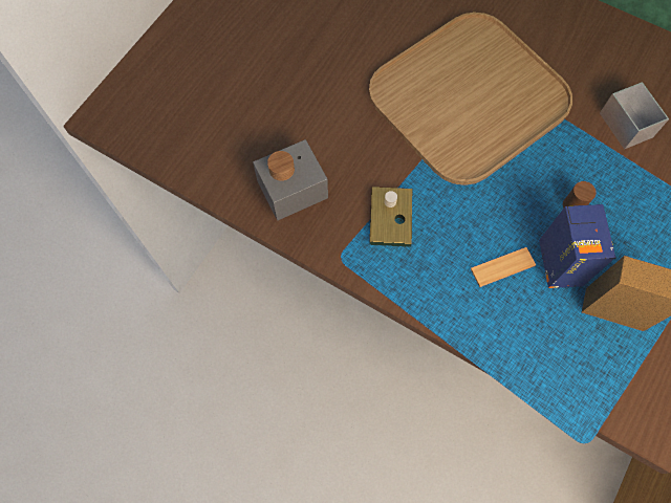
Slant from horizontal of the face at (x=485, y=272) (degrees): 0
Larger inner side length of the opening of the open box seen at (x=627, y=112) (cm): 7.3
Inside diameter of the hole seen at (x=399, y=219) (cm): 1.7
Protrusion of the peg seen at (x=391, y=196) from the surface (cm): 1.9
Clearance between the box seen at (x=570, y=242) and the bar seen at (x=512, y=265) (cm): 1.4
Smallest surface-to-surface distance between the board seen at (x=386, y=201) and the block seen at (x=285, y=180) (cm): 6.9
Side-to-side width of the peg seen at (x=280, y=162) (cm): 3.9
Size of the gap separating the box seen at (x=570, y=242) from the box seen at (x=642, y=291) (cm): 0.5
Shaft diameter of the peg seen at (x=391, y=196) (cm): 1.9
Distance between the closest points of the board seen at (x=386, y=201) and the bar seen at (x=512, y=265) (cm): 9.7
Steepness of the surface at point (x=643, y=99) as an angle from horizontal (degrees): 90
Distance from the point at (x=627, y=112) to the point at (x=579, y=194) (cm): 22.4
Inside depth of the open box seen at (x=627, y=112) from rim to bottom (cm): 5.4
